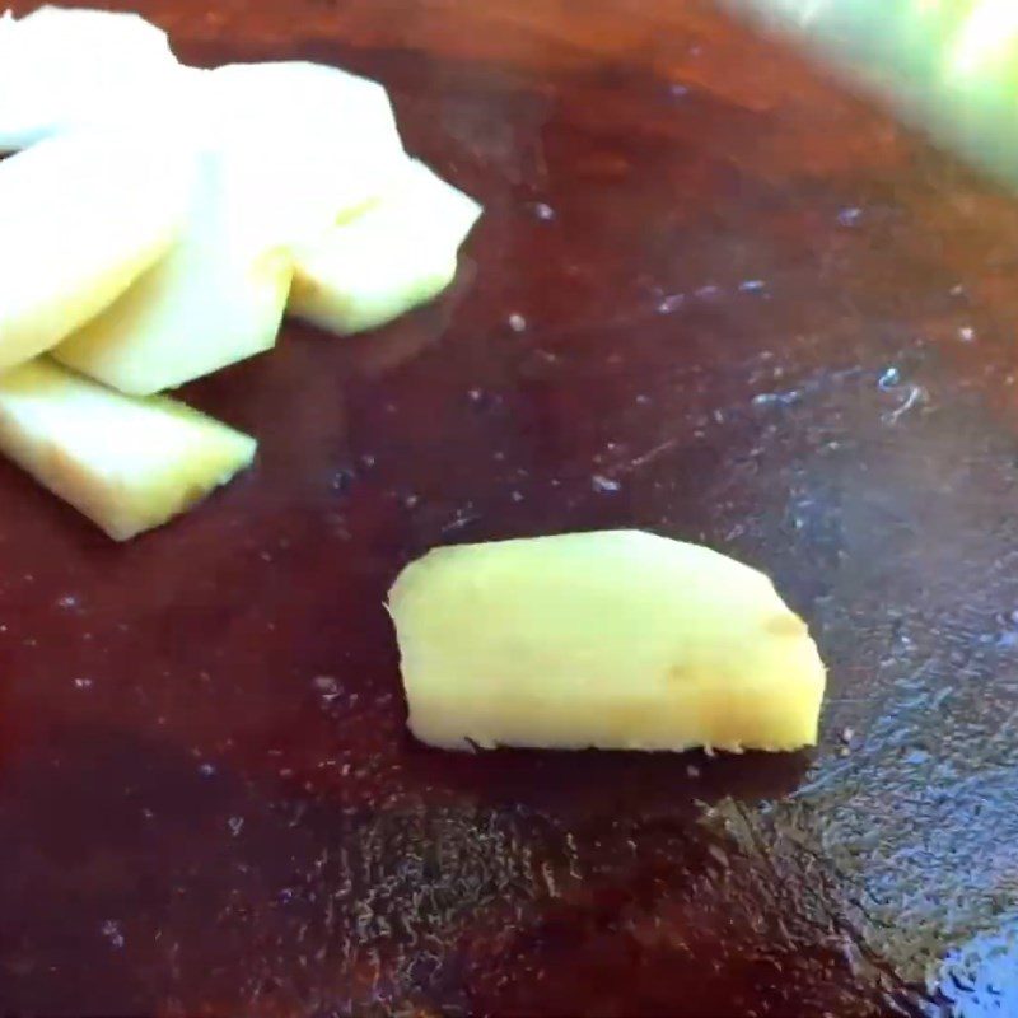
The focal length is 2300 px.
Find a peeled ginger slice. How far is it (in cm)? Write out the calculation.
Pixel: (603, 649)
Endpoints: (397, 630), (821, 668)
Size in the image = √((821 − 397)² + (668 − 630)²) = 426 px
True size ≈ 3.9 cm
Distance = focal length × true size ÷ size in the image = 2300 × 3.9 ÷ 426 = 21.1 cm
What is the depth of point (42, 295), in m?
0.225
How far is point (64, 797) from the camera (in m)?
0.207
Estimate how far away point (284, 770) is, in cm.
21.0
